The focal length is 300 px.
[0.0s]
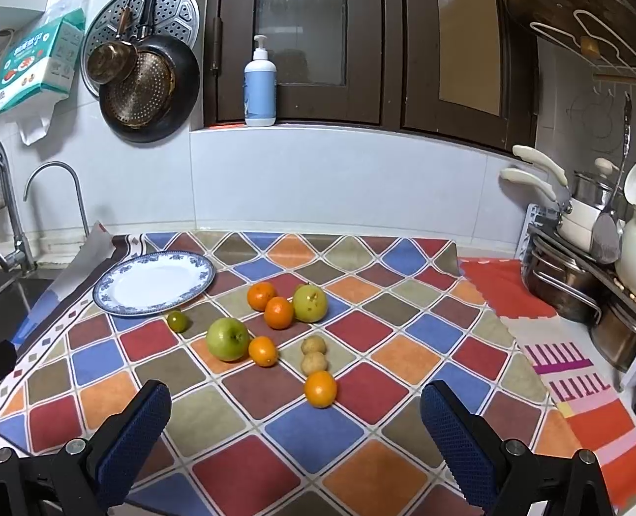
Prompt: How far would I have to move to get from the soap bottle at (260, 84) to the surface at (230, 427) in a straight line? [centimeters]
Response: 53.3cm

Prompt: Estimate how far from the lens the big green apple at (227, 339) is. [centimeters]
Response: 30.1cm

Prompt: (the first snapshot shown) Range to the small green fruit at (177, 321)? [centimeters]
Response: 34.8cm

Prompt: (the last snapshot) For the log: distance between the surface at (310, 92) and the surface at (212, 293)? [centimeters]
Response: 43.0cm

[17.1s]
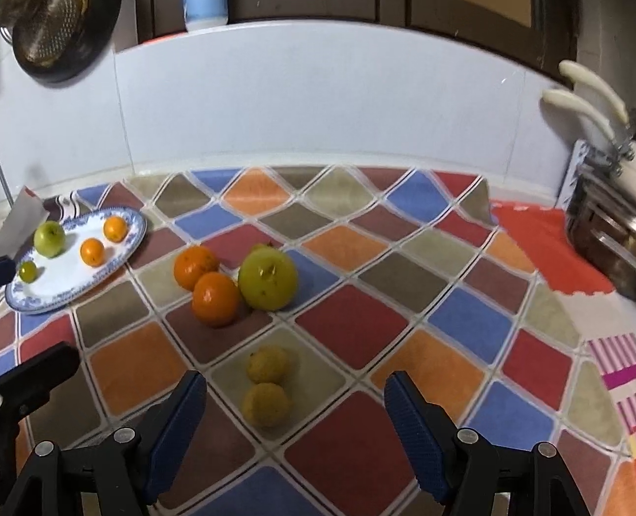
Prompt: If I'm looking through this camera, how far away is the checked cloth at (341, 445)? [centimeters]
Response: 15.2cm

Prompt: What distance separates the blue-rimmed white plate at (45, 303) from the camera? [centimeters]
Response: 21.3cm

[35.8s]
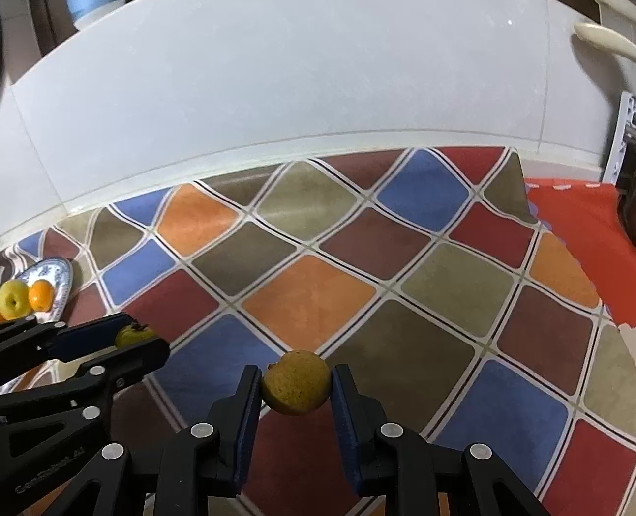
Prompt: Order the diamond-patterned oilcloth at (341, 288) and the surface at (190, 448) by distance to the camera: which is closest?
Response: the surface at (190, 448)

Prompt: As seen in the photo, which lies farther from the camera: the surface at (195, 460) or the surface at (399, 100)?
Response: the surface at (399, 100)

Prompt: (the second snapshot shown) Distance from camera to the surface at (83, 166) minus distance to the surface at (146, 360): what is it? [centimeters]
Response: 18.9cm

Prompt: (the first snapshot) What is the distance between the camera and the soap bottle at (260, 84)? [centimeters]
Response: 48.1cm

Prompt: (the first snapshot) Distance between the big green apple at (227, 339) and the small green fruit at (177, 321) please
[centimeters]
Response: 9.6cm

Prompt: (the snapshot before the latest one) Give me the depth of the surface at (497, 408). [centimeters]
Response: 16.9cm

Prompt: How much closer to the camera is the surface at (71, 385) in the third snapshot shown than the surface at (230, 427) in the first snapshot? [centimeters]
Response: 15.5cm

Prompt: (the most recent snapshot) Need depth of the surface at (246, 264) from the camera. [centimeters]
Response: 23.4cm

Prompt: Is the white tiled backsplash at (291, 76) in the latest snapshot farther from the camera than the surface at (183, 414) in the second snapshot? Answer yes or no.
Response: yes

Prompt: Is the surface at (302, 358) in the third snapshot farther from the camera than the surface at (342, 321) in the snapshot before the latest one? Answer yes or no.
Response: no

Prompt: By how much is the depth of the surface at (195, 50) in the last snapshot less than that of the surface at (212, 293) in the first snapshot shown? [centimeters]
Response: 24.0cm

